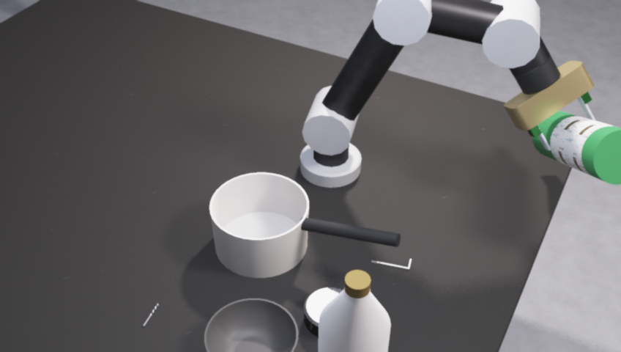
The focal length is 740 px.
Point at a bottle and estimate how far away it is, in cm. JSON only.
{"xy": [583, 145], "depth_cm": 120.2}
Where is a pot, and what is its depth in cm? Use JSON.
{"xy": [269, 217], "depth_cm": 138.6}
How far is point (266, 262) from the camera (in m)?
1.252
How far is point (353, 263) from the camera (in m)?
1.304
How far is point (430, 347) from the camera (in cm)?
116.8
